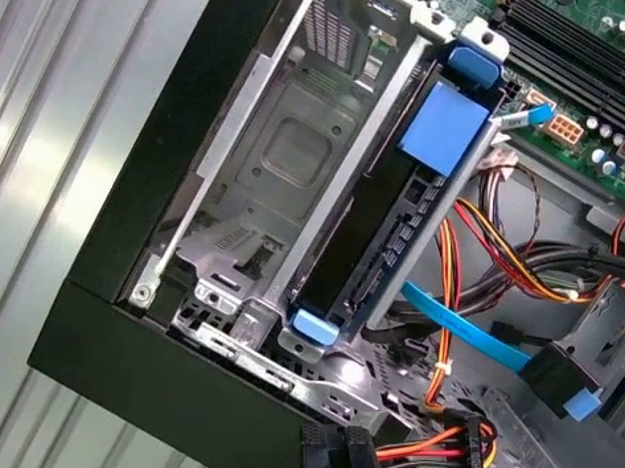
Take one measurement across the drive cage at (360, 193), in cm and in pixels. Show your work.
Physical span ≈ 13.8 cm
Edge pixels: (258, 380), (454, 25)
Span in pixels = sqrt((454 - 258)^2 + (380 - 25)^2) = 406 px
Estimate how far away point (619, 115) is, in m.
0.301
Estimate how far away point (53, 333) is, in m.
0.179
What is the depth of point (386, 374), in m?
0.269
